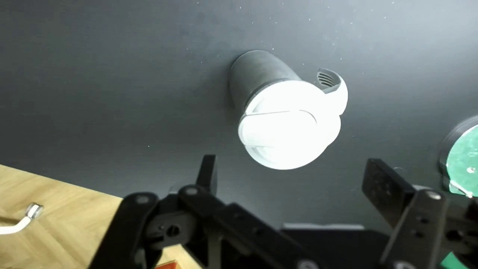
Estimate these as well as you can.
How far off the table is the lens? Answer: 46.7 centimetres
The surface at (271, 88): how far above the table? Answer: 23.5 centimetres
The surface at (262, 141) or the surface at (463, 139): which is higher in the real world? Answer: The surface at (262, 141)
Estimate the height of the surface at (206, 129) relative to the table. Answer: 0.0 centimetres
